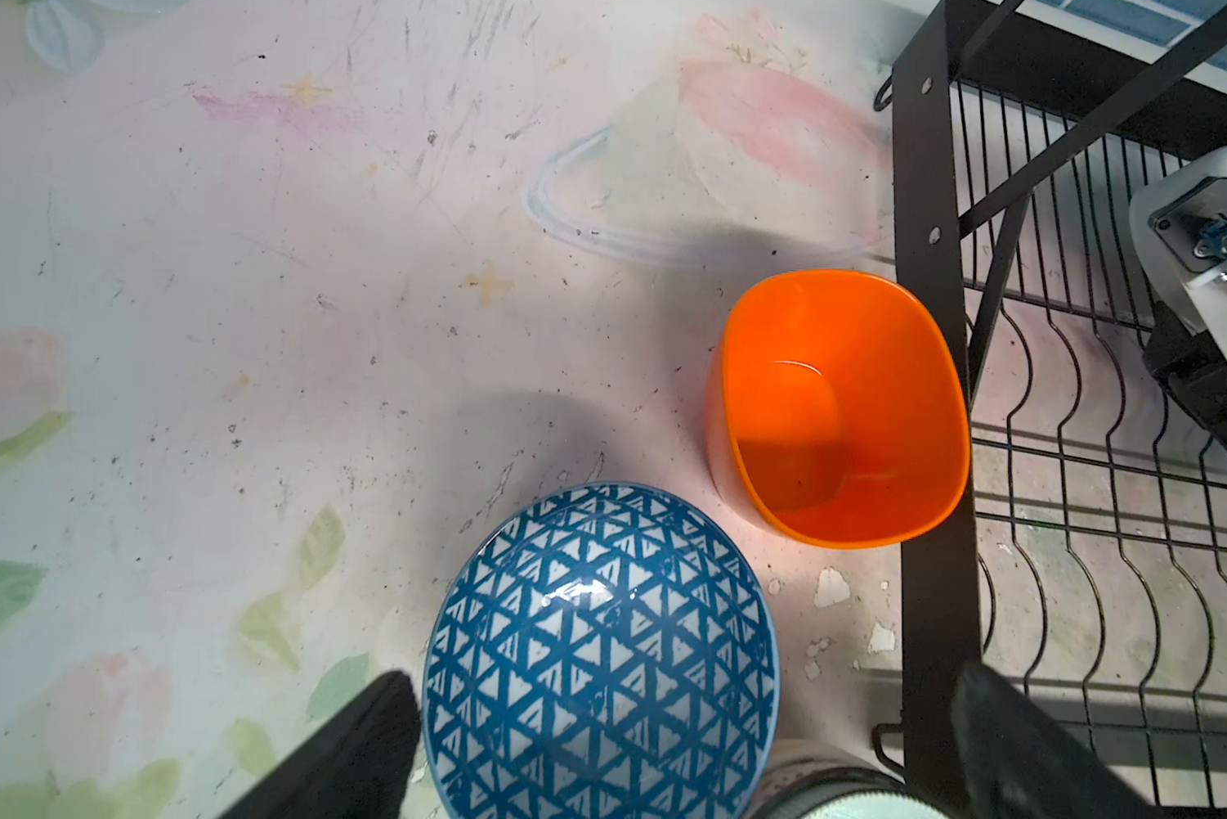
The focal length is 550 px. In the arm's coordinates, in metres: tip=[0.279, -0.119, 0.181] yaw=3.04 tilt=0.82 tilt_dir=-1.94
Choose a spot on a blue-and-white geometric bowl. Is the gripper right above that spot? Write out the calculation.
Blue-and-white geometric bowl: pixel (600, 673)
Going straight down, the gripper lands at: (586, 605)
Error right in the image ≈ 0.008 m
Error up in the image ≈ -0.024 m
Image right, in the arm's axes = (cos(yaw), sin(yaw)) = (cos(3.04), sin(3.04)) = (-0.995, 0.101)
Image up, in the arm's axes = (-sin(yaw), cos(yaw)) = (-0.101, -0.995)
Move = error right × image right + error up × image up = 0.008 × (-0.995, 0.101) + (-0.024) × (-0.101, -0.995) = (-0.006, 0.025) m
Goal = tip + move = (0.279, -0.119) + (-0.006, 0.025) = (0.273, -0.094) m
Length of the move = √((-0.006)² + 0.025²) = 0.026 m
Lined up (within 0.02 m)? 0.026 ≥ 0.02, so no
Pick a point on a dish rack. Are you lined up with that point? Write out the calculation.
Dish rack: pixel (1107, 575)
Going straight down, the gripper lands at: (586, 605)
Error right in the image ≈ 0.303 m
Error up in the image ≈ 0.007 m
Image right, in the arm's axes = (cos(yaw), sin(yaw)) = (cos(3.04), sin(3.04)) = (-0.995, 0.101)
Image up, in the arm's axes = (-sin(yaw), cos(yaw)) = (-0.101, -0.995)
Move = error right × image right + error up × image up = 0.303 × (-0.995, 0.101) + 0.007 × (-0.101, -0.995) = (-0.302, 0.024) m
Goal = tip + move = (0.279, -0.119) + (-0.302, 0.024) = (-0.023, -0.095) m
Length of the move = √((-0.302)² + 0.024²) = 0.303 m
Lined up (within 0.02 m)? 0.303 ≥ 0.02, so no
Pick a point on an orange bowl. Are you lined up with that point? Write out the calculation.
Orange bowl: pixel (835, 394)
Going straight down, the gripper lands at: (586, 605)
Error right in the image ≈ 0.139 m
Error up in the image ≈ 0.100 m
Image right, in the arm's axes = (cos(yaw), sin(yaw)) = (cos(3.04), sin(3.04)) = (-0.995, 0.101)
Image up, in the arm's axes = (-sin(yaw), cos(yaw)) = (-0.101, -0.995)
Move = error right × image right + error up × image up = 0.139 × (-0.995, 0.101) + 0.100 × (-0.101, -0.995) = (-0.148, -0.085) m
Goal = tip + move = (0.279, -0.119) + (-0.148, -0.085) = (0.131, -0.204) m
Length of the move = √((-0.148)² + (-0.085)²) = 0.171 m
Lined up (within 0.02 m)? 0.171 ≥ 0.02, so no
